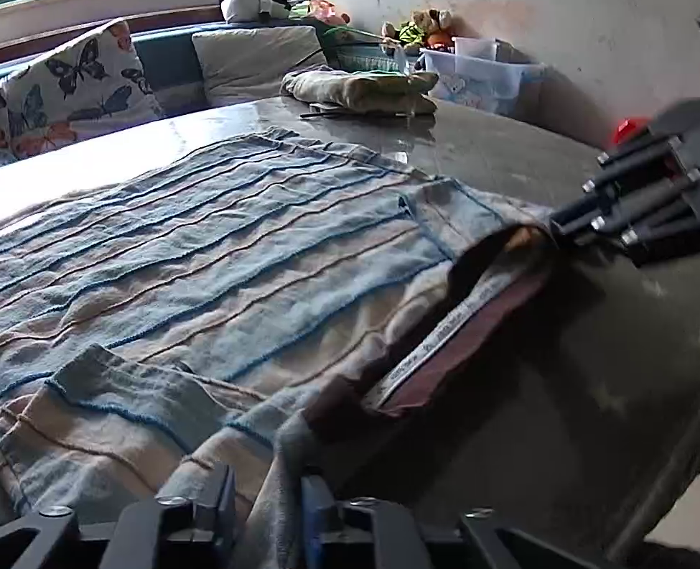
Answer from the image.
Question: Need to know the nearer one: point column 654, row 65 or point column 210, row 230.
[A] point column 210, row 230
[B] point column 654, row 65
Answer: [A]

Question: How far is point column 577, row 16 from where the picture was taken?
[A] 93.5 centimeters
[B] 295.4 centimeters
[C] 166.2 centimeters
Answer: [C]

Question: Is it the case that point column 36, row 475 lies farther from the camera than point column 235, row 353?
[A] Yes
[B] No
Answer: [B]

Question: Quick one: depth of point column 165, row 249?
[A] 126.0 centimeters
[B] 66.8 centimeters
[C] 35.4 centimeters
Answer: [C]

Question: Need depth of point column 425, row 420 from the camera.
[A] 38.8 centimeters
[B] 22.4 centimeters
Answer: [B]

